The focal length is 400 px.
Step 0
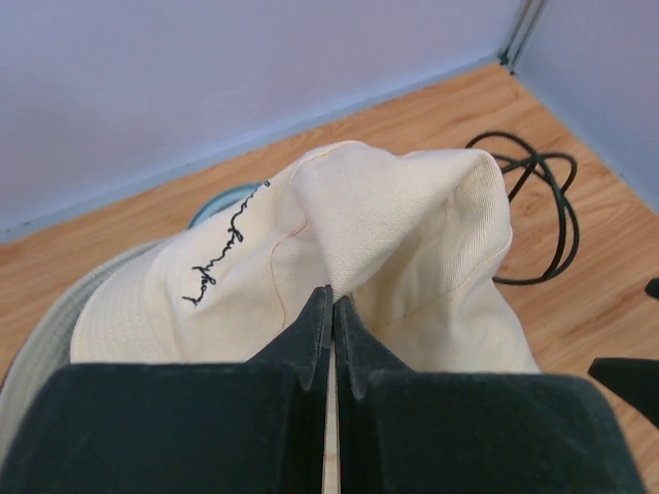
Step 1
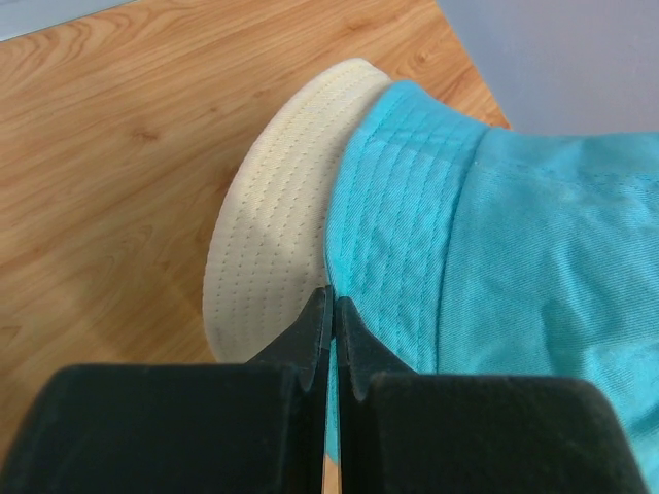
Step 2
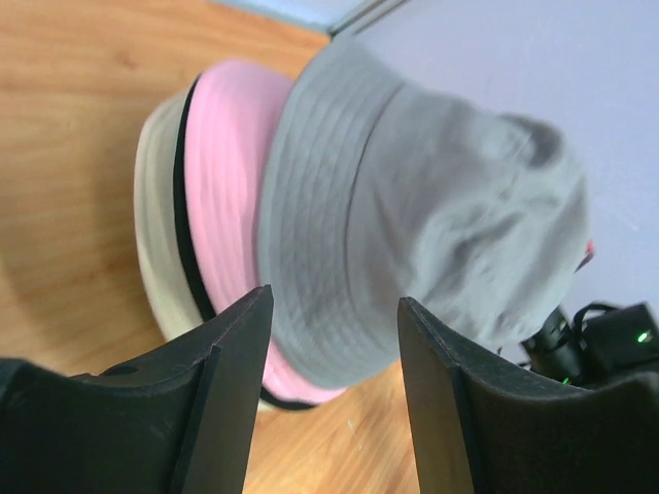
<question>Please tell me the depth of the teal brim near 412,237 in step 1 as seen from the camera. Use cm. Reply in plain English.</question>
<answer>The camera is 15.0 cm from the teal brim near 412,237 in step 1.</answer>
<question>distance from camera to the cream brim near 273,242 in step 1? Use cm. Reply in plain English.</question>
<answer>The cream brim near 273,242 in step 1 sits about 15.3 cm away.</answer>
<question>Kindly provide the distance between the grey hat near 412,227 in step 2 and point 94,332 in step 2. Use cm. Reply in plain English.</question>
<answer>About 24.0 cm, straight-line.</answer>
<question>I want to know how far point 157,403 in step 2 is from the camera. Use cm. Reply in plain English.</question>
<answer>Approximately 5.5 cm.</answer>
